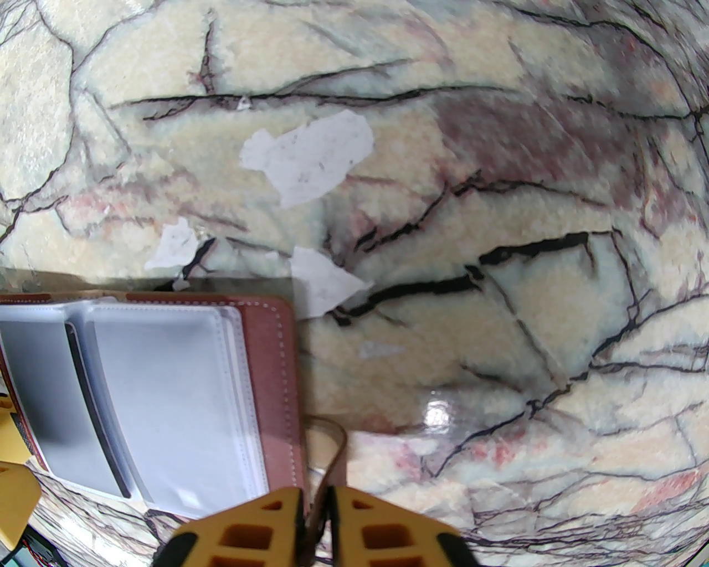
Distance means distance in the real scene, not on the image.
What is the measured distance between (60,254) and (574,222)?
17.9 centimetres

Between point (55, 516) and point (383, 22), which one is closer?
point (383, 22)

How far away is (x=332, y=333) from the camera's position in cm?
10.6

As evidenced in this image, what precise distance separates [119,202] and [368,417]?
0.11m

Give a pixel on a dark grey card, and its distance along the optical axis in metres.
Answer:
[50, 388], 0.118 metres

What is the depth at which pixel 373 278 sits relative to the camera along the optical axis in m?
0.10

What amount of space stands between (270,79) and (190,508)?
156 mm

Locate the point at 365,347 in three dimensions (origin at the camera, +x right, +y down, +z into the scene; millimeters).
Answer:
(13, 17, 105)

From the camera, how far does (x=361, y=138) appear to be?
92 millimetres

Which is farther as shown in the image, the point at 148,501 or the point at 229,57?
the point at 148,501

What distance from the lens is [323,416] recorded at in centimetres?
11.3

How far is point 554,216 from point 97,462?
0.629 ft

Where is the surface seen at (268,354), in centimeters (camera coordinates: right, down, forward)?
(-1.4, 1.9, 10.2)

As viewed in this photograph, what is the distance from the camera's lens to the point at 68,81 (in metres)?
0.10

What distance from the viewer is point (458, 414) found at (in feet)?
0.34

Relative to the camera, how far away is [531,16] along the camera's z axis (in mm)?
72

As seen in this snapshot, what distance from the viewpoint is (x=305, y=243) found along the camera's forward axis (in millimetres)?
101

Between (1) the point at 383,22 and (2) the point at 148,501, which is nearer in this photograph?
(1) the point at 383,22
